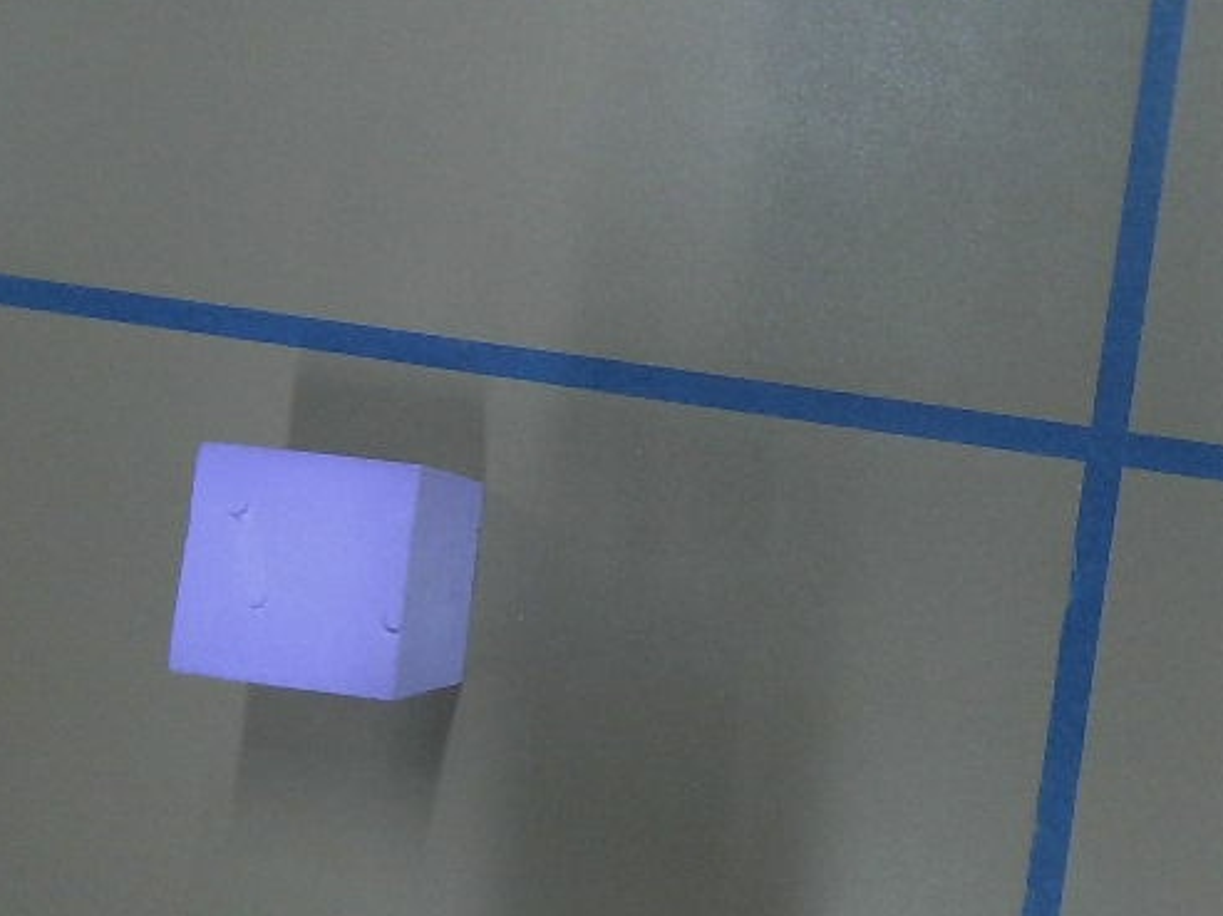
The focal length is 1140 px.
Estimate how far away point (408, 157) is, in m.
0.37
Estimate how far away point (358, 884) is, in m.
0.35
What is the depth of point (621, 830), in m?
0.34
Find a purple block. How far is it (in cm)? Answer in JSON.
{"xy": [328, 567], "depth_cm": 29.6}
